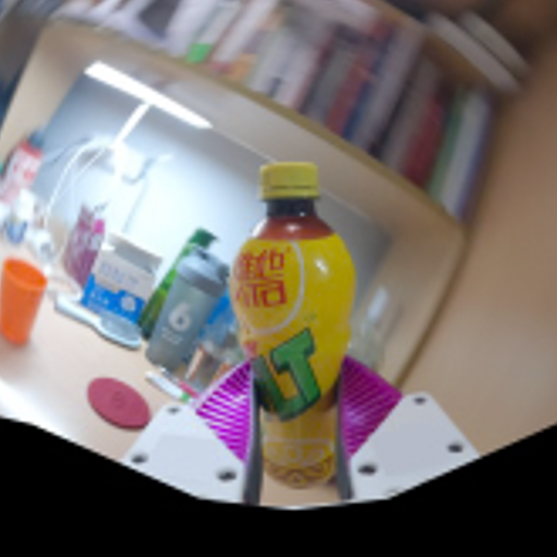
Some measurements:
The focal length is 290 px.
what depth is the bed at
I don't see the bed anywhere in the frame.
Give a pixel on a yellow bottle, and its distance along the optical axis in meters.
(298,322), 0.101 metres
